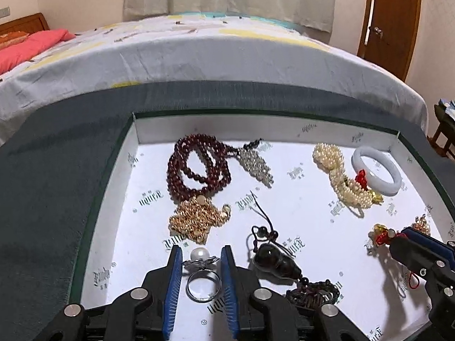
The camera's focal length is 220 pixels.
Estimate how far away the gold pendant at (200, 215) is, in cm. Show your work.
Real span ≈ 2.9 cm
Edges: (189, 238), (209, 199)
Span in pixels = √((209 - 189)² + (238 - 199)²) = 44 px
Distance from the camera = focal length × real span / span in pixels = 220 × 2.9 / 44 = 14.5 cm
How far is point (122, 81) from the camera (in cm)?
37.2
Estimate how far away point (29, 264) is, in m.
0.120
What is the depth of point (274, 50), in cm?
33.6
